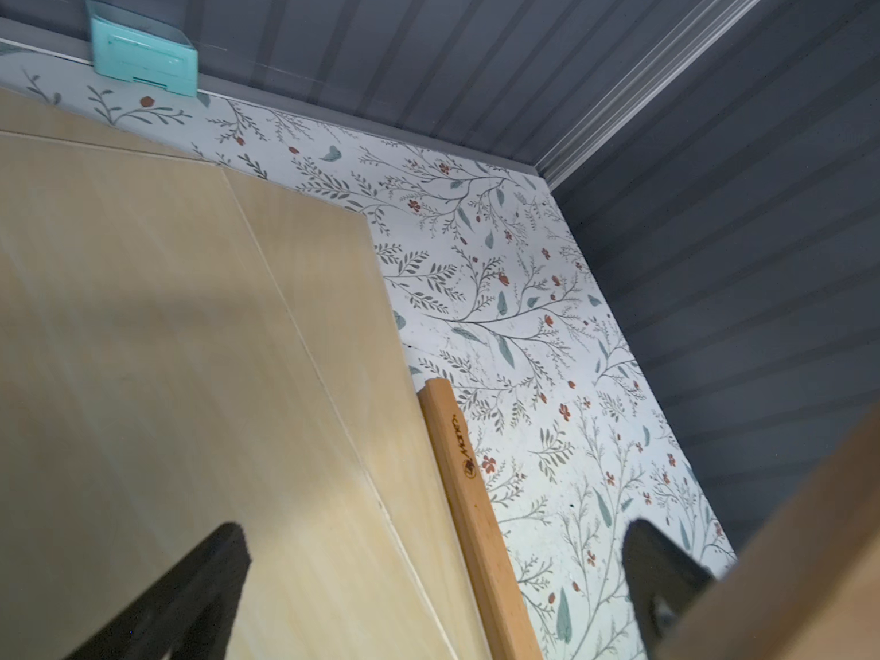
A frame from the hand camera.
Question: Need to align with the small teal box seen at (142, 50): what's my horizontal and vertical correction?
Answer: The in-plane displacement between the gripper axis and the small teal box amounts to 19.2 cm left and 12.3 cm up.

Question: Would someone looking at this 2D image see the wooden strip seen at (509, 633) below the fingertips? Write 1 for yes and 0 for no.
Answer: 1.

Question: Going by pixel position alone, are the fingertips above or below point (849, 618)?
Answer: In the frame, the fingertips are above point (849, 618).

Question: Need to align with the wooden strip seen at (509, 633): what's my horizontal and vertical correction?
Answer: The in-plane displacement between the gripper axis and the wooden strip seen at (509, 633) amounts to 3.9 cm right and 12.7 cm down.

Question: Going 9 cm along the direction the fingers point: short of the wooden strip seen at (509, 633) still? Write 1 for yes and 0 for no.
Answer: 0

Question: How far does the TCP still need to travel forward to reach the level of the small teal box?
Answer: The forward offset of the small teal box from the gripper's fingertips along the gripper's axis is 24.4 cm.

